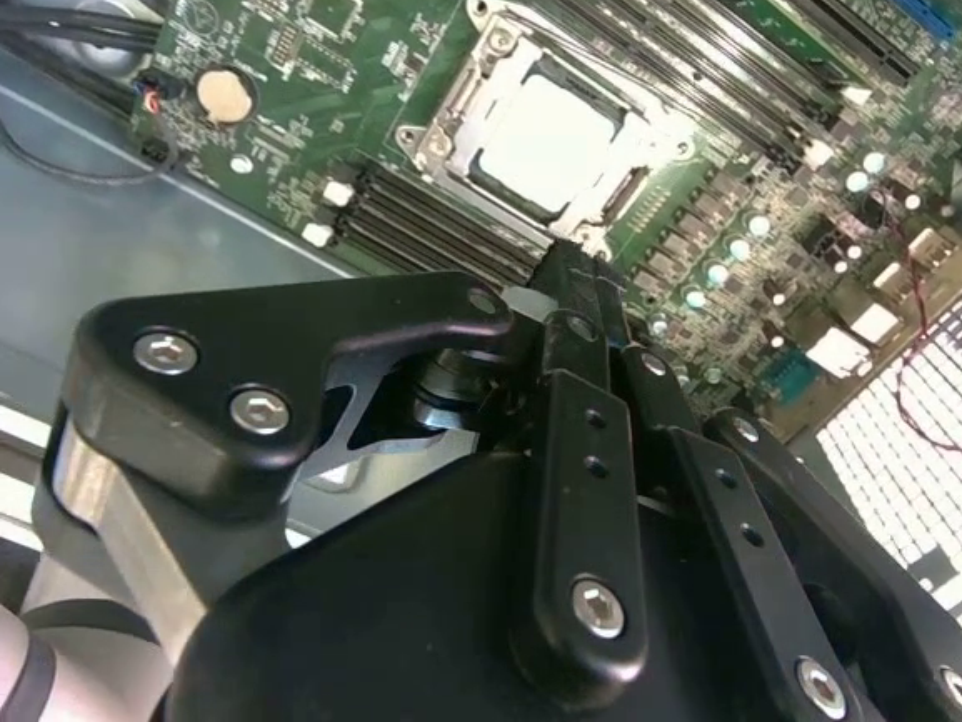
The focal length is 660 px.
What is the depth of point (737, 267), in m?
0.289
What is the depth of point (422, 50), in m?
0.247
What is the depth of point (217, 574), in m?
0.064
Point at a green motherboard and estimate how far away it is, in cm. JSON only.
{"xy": [712, 104], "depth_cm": 25.4}
